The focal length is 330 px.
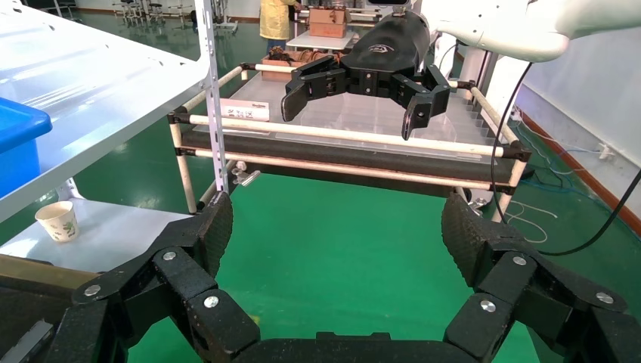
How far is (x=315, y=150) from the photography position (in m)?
1.041

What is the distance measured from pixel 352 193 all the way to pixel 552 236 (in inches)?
62.23

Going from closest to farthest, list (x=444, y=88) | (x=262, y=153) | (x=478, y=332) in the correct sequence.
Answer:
(x=478, y=332), (x=444, y=88), (x=262, y=153)

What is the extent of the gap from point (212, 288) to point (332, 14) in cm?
411.3

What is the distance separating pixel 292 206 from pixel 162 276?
0.659 metres

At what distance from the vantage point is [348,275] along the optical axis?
1.978 feet

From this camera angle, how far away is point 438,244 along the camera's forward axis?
0.683 metres

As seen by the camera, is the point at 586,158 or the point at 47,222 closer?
the point at 47,222

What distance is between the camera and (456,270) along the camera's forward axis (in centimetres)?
62.8

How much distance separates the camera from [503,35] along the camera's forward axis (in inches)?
20.18

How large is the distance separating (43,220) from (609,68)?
2.934 metres

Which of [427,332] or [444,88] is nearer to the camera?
[444,88]

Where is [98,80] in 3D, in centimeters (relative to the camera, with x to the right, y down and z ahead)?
(-36.4, -17.2, 53.3)

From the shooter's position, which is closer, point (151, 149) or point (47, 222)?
point (47, 222)

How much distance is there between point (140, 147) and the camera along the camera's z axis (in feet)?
8.079

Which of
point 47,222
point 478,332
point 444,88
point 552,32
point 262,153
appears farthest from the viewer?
point 262,153

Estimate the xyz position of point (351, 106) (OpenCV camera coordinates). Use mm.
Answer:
(118, -307, 1273)

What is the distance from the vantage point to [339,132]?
3.269ft

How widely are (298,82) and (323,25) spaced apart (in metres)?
3.851

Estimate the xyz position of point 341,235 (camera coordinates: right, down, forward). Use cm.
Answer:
(4.2, 10.5, 69.0)

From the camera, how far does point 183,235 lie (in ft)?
0.388

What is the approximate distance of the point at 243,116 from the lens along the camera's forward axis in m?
1.136

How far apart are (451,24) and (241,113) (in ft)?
2.546
